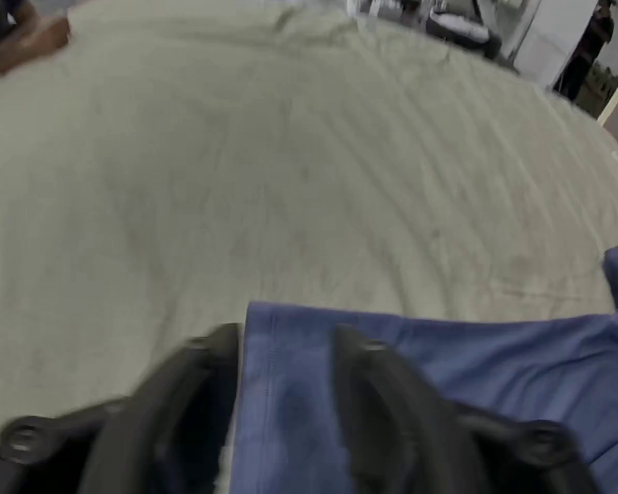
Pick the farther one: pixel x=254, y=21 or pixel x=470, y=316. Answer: Pixel x=254, y=21.
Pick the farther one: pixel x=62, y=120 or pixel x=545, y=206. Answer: Pixel x=545, y=206.
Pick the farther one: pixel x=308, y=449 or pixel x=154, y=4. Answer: Pixel x=154, y=4.
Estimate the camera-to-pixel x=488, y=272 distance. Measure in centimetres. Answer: 24.4 cm.
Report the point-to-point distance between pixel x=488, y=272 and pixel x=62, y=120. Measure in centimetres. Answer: 48.2 cm.
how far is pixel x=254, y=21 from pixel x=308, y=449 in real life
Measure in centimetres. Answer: 66.0 cm.
